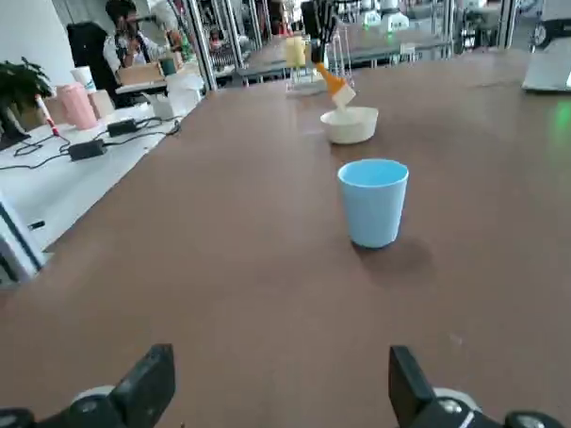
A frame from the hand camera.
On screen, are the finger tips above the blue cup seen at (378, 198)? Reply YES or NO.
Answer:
NO
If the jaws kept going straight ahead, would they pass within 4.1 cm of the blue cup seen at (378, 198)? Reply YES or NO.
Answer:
NO
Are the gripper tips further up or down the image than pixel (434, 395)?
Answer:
up
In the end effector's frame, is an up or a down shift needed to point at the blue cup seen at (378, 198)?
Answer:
up
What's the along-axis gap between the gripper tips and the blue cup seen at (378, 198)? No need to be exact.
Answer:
9 in
